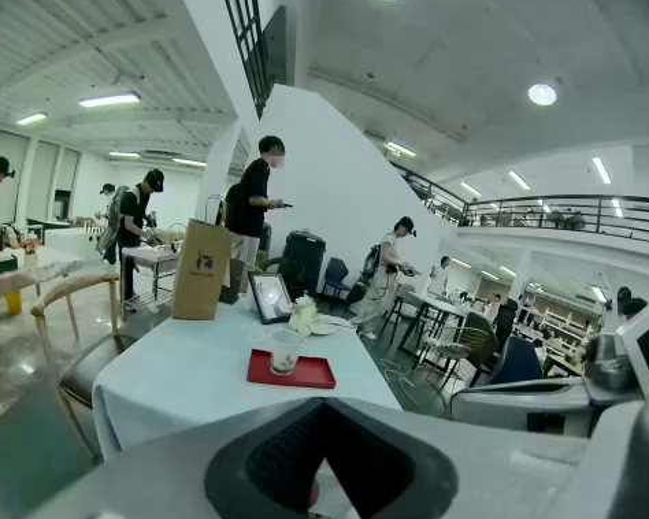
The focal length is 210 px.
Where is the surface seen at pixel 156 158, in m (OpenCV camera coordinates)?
(-3.887, -2.558, 3.972)

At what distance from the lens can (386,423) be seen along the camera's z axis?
6.5 cm

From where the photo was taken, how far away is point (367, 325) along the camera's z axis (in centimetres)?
241.6

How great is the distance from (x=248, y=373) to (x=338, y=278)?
307.6cm

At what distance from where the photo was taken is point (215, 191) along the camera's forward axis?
2.531 metres

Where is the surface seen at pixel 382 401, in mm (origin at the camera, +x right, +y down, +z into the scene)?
(135, 316, 388)

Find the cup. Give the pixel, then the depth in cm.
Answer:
(284, 352), 38.2 cm

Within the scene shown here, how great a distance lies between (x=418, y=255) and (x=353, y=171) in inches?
73.86

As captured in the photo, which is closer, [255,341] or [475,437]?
[475,437]

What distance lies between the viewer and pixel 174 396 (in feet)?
0.819

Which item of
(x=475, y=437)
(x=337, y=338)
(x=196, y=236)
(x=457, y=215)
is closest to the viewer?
(x=475, y=437)

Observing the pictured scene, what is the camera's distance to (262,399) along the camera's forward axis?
316mm

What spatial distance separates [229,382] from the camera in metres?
0.331

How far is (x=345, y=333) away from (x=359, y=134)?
3.666 m

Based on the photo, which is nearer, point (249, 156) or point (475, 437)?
point (475, 437)

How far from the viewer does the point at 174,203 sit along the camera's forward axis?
3.990 m

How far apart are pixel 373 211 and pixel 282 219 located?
1516 millimetres

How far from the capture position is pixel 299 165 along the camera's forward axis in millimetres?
3314
